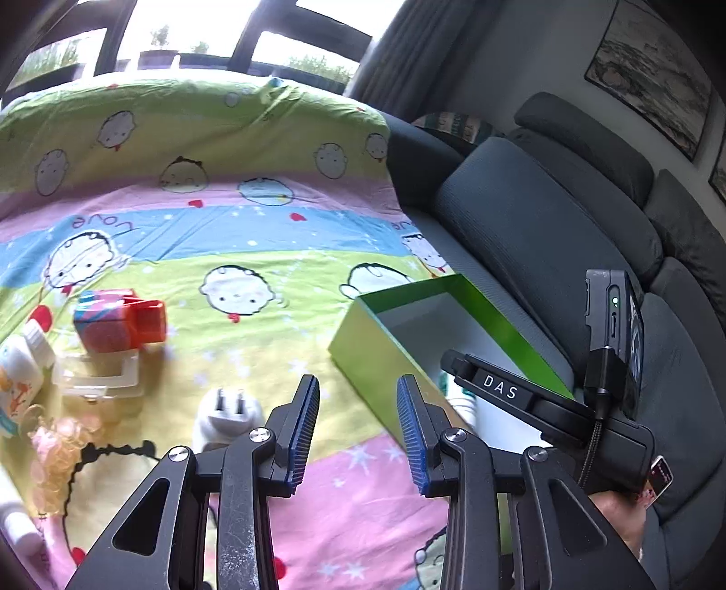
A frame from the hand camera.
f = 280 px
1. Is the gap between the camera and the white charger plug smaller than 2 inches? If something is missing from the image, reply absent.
No.
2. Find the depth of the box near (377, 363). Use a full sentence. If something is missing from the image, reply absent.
The depth of the box near (377, 363) is 8.7 inches.
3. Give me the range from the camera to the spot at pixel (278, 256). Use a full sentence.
The range from the camera to the spot at pixel (278, 256) is 13.3 inches.
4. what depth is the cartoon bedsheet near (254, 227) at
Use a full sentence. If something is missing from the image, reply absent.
Along the camera's viewing axis, the cartoon bedsheet near (254, 227) is 14.1 inches out.
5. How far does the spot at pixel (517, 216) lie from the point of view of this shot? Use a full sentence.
The distance from the camera to the spot at pixel (517, 216) is 24.7 inches.
